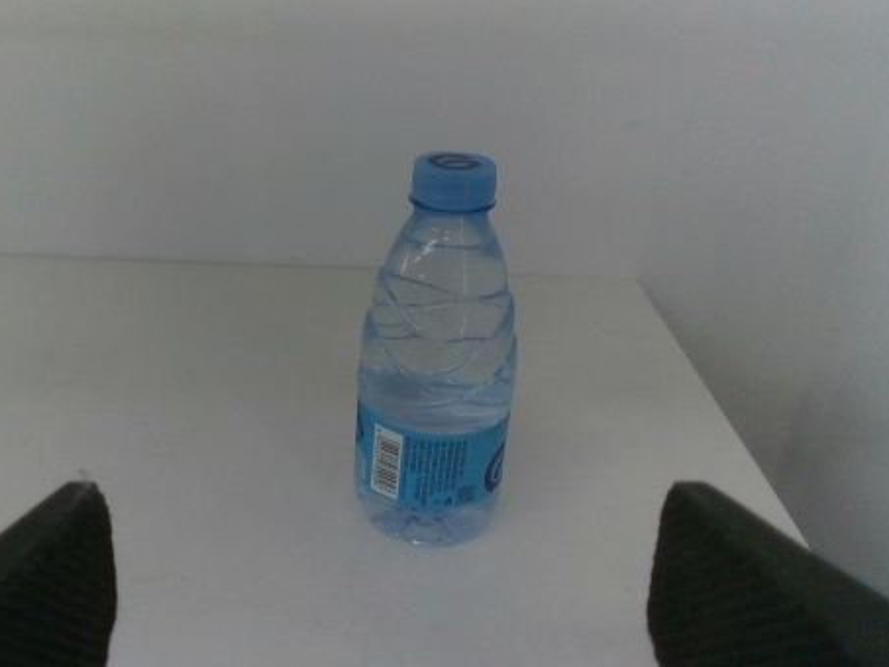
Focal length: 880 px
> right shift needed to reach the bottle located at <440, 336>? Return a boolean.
true
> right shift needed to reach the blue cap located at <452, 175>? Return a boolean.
true
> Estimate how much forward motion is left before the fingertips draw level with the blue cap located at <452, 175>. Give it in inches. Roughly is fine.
approximately 9 in
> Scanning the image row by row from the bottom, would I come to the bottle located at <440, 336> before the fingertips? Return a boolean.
false
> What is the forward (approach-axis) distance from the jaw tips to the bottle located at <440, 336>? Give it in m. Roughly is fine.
approximately 0.22 m
